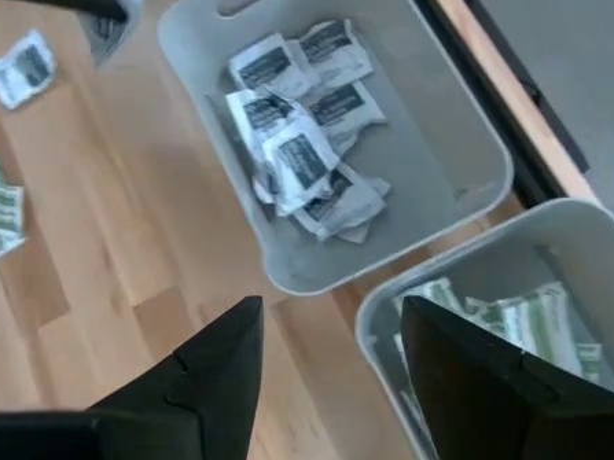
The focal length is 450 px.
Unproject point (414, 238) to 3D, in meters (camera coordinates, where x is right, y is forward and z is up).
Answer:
(0.071, 0.298, -0.005)

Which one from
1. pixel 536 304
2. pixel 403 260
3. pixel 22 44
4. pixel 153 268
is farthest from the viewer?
pixel 22 44

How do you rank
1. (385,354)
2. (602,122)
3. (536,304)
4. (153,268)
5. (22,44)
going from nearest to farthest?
(536,304), (385,354), (153,268), (22,44), (602,122)

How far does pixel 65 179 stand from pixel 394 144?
25.2 cm

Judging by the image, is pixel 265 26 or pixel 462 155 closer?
pixel 462 155

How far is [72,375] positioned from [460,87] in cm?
31.6

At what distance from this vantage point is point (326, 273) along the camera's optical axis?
11.83 inches

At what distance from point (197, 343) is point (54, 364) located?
298 mm

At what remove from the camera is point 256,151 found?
0.30m

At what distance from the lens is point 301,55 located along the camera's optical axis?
1.064ft

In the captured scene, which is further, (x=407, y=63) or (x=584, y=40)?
(x=584, y=40)

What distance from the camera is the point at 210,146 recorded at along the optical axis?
333 mm

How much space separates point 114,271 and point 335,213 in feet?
0.55

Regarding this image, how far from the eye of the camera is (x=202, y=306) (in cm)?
31.1

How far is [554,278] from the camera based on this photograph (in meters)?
0.28

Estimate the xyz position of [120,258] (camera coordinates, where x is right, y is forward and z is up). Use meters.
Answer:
(-0.138, 0.324, -0.021)

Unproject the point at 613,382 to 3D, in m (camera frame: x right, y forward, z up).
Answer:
(0.183, 0.268, -0.091)

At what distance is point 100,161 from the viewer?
341mm

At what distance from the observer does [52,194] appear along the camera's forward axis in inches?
13.38

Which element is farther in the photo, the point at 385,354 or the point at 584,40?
the point at 584,40

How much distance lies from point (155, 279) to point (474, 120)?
0.765 feet

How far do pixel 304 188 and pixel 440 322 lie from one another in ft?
0.70

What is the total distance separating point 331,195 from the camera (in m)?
0.30
